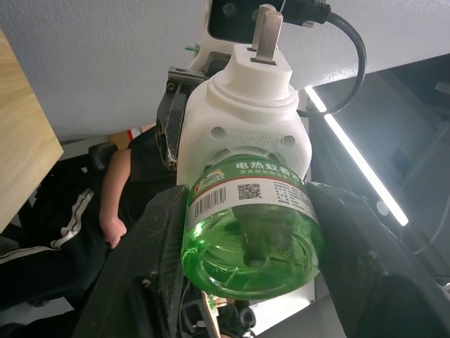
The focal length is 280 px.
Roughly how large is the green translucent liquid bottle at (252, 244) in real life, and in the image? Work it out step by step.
Physical size ~ 4.5 cm
Edges: (246, 299), (263, 158)
Size in pixels = sqrt((263 - 246)**2 + (299 - 158)**2) = 142 px
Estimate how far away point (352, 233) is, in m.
0.07
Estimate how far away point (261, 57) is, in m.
0.11
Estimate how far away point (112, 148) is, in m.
0.90
